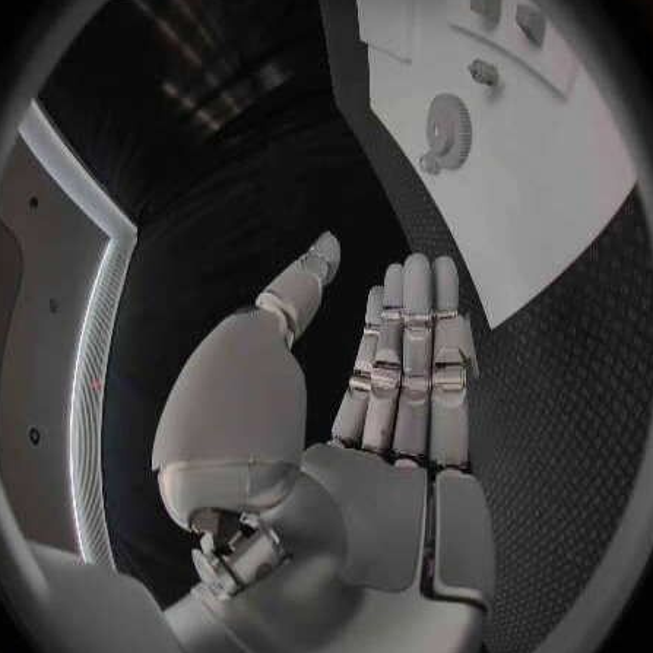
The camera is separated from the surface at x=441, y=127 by 12.9 cm.
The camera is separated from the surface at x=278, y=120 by 115.6 cm.
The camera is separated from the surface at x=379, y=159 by 33.4 cm.
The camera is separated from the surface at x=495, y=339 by 15.9 cm.
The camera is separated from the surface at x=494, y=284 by 14.3 cm.
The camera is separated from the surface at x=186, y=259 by 100.6 cm.
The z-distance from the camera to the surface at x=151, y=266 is 106.0 cm.
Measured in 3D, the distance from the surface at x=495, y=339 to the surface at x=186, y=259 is 135.9 cm.
